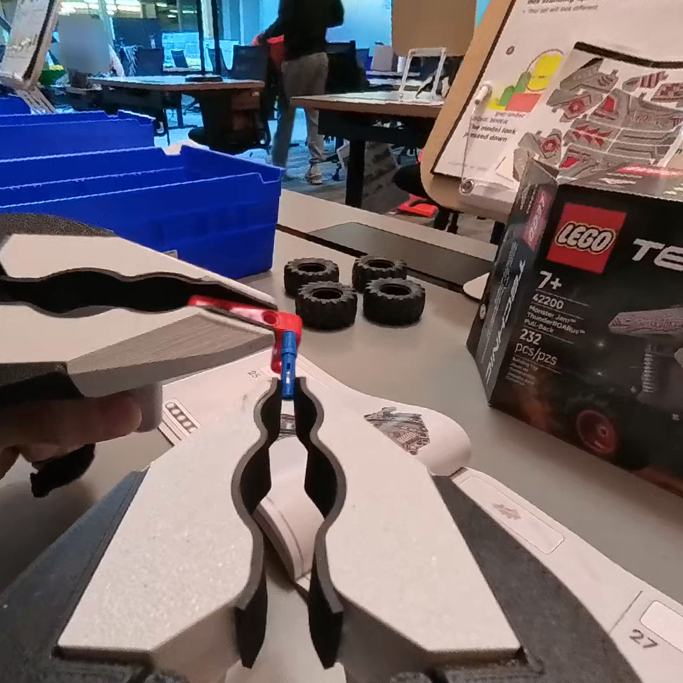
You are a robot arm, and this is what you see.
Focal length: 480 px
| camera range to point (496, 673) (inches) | 2 |
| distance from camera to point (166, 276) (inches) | 6 |
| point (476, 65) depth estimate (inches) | 19 |
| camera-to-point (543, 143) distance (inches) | 17 |
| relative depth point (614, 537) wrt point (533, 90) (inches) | -8 |
